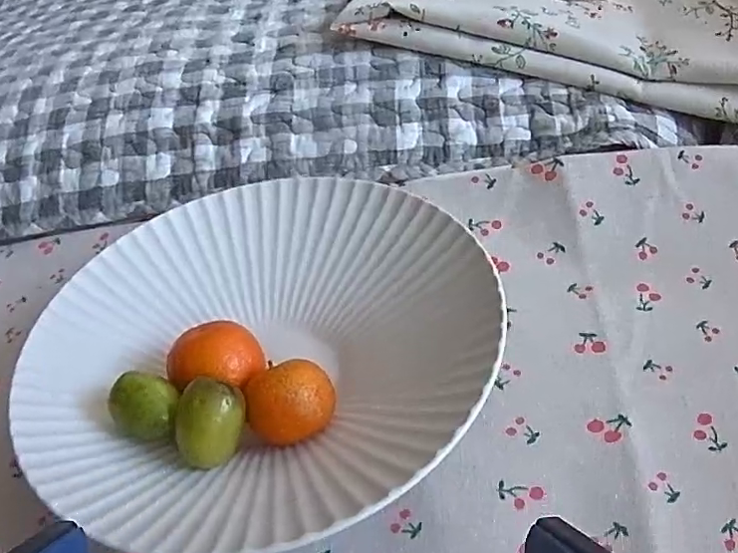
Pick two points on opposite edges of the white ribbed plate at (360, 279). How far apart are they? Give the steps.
Real span ≈ 20.9 cm
Opposite edges: (23, 471), (493, 266)
Apparent span = √((493 − 23)² + (471 − 266)²) = 513 px
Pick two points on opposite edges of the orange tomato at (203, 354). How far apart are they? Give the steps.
Real span ≈ 4.0 cm
Opposite edges: (168, 356), (263, 353)
Apparent span = √((263 − 168)² + (356 − 353)²) = 95 px
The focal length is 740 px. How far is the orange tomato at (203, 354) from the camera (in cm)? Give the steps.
Depth = focal length × real span ÷ apparent span = 740 × 4.0 ÷ 95 = 31.2 cm
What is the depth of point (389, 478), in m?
0.245
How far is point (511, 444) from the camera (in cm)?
28.9
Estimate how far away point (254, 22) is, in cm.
50.5
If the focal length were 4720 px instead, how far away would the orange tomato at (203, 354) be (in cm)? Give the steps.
Depth = focal length × real span ÷ apparent span = 4720 × 4.0 ÷ 95 = 198.7 cm
